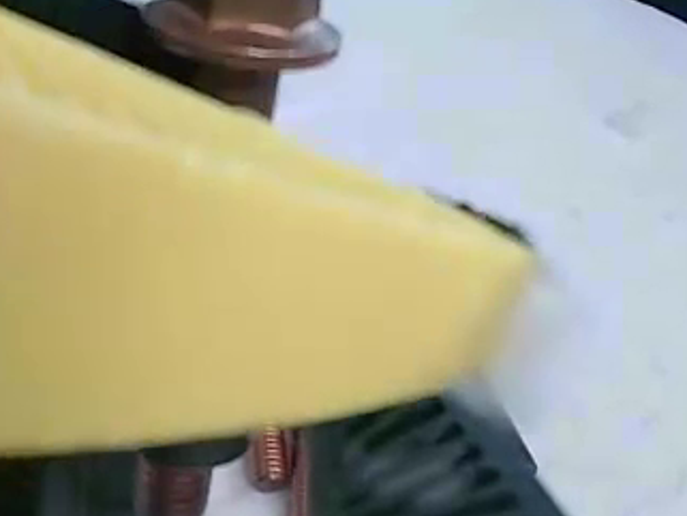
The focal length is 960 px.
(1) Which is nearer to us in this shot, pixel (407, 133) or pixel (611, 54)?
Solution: Pixel (407, 133)
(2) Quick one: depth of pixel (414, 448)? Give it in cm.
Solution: 10 cm
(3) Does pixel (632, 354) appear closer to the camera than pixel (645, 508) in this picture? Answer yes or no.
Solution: No
